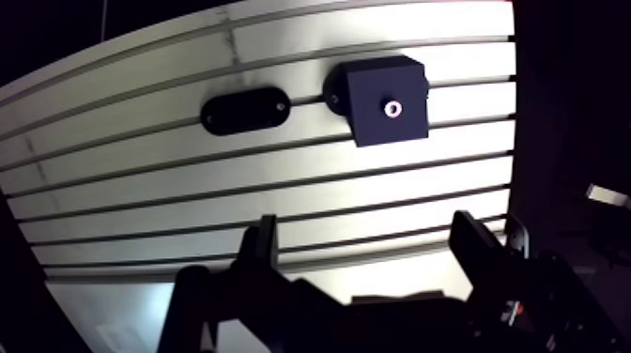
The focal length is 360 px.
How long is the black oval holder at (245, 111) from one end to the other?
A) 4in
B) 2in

A)

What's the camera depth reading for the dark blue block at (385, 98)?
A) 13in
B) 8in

A)

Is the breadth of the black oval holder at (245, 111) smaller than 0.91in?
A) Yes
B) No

B)

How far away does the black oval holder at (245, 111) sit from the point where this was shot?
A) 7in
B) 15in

B)

